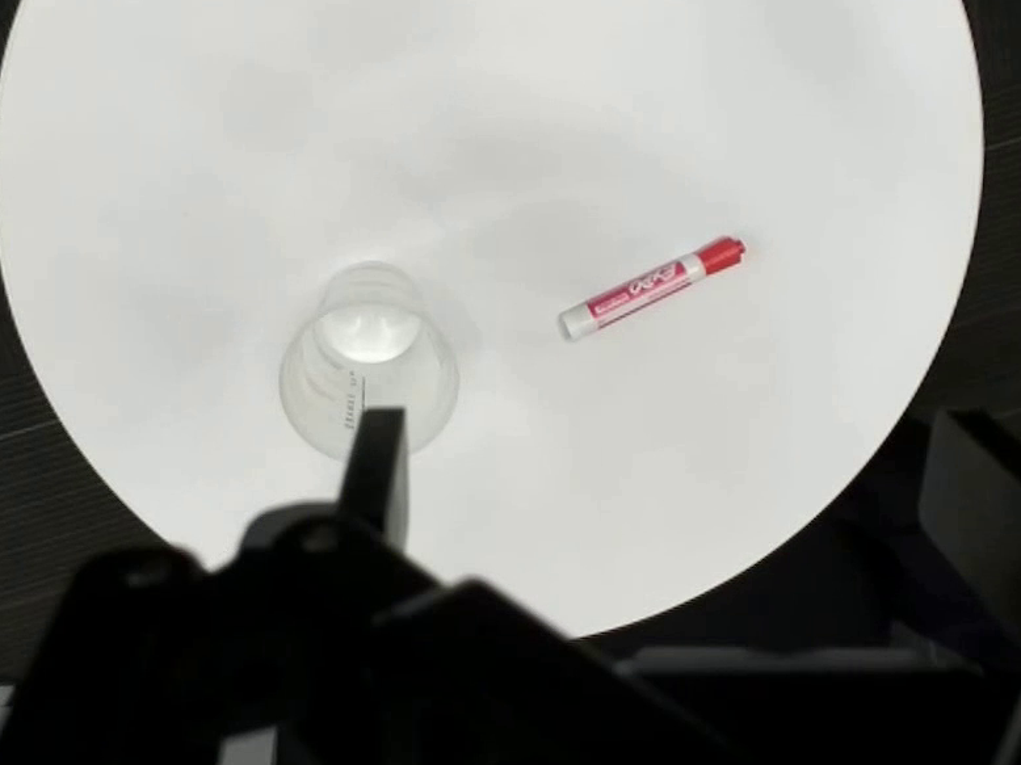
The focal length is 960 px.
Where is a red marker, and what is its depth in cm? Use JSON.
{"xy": [652, 290], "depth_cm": 58.2}
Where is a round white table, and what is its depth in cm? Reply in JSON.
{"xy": [200, 96], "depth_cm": 53.8}
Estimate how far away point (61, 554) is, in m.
1.432
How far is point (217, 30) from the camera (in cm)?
52.6
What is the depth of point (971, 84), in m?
0.572
